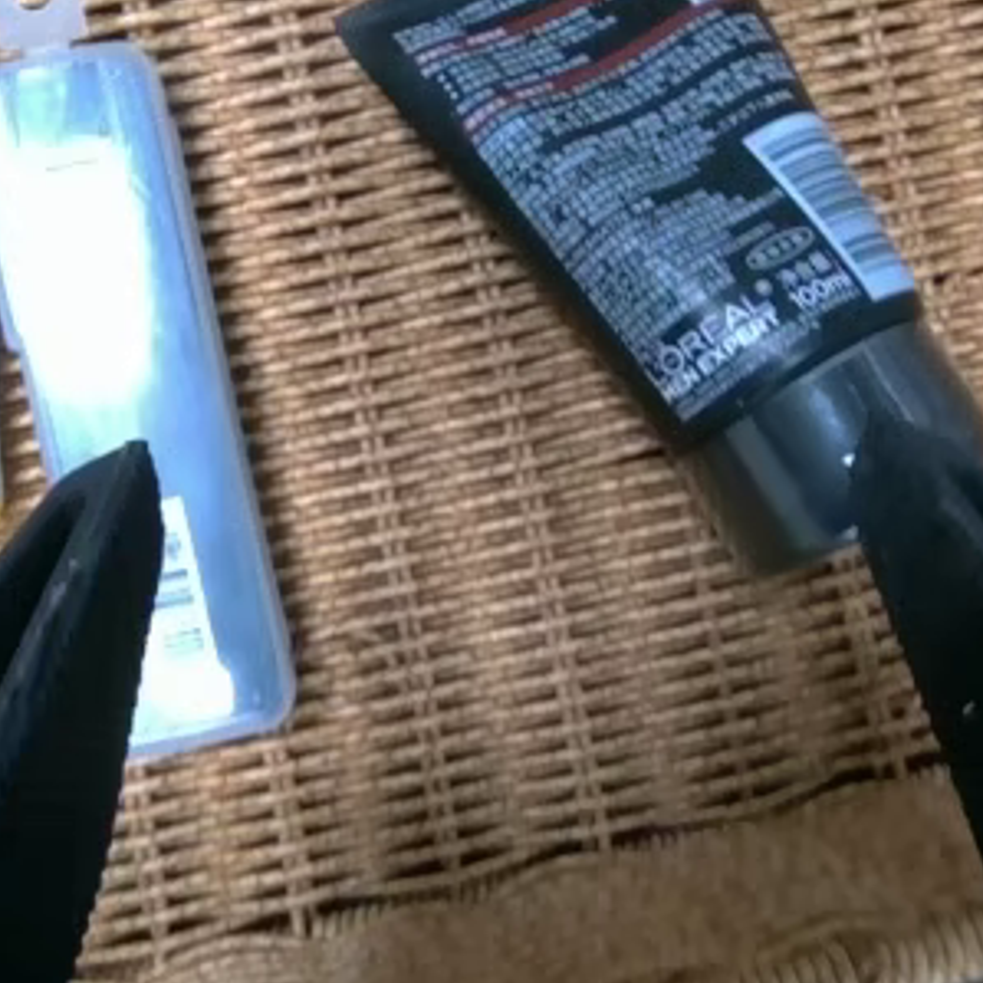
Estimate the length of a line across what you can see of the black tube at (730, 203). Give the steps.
True size ≈ 5.1 cm
Opposite edges: (562, 298), (837, 143)
Apparent size = √((837 - 562)² + (298 - 143)²) = 316 px
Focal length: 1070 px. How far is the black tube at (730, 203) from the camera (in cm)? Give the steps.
Depth = focal length × true size / apparent size = 1070 × 5.1 / 316 = 17.3 cm
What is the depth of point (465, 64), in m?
0.183
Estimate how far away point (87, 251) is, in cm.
18.8
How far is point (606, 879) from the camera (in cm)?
20.0
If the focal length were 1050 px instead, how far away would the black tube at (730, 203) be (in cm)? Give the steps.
Depth = focal length × true size / apparent size = 1050 × 5.1 / 316 = 16.9 cm
